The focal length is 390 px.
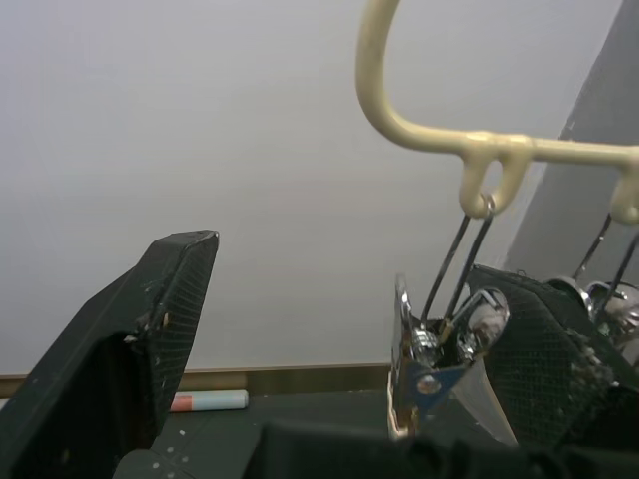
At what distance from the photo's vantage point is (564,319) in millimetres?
73

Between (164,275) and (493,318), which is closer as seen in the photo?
(164,275)

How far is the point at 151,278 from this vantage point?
0.232ft

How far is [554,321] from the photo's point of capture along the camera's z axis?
73 millimetres

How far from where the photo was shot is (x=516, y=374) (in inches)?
3.24

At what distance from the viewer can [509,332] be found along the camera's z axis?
0.285 ft

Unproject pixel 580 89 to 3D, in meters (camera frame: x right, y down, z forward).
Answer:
(0.547, -0.315, 0.805)

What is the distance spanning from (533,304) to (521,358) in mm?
12

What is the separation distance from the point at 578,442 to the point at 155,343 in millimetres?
74

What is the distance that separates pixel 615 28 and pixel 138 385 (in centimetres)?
98.4

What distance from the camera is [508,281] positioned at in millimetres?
89

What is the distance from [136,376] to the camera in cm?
6.5

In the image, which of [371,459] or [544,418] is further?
[544,418]

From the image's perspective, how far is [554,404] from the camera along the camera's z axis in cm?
7.0

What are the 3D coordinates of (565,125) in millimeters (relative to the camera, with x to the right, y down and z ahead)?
(531, -247, 830)
